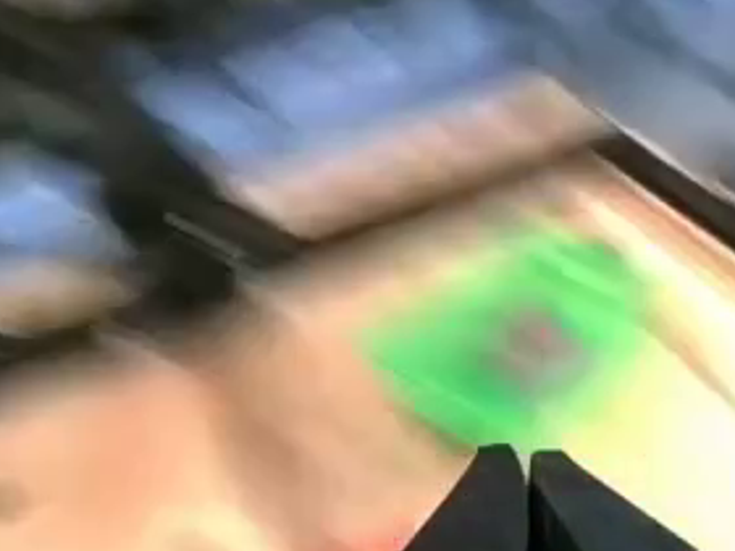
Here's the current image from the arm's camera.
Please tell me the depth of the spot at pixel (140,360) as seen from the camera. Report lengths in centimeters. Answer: 65.2 cm
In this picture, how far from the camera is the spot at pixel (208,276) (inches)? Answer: 25.9 in
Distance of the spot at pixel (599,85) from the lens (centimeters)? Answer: 297.6 cm
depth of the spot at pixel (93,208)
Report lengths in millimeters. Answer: 609 mm
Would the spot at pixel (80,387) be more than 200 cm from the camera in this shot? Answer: No
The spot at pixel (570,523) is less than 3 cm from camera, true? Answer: No
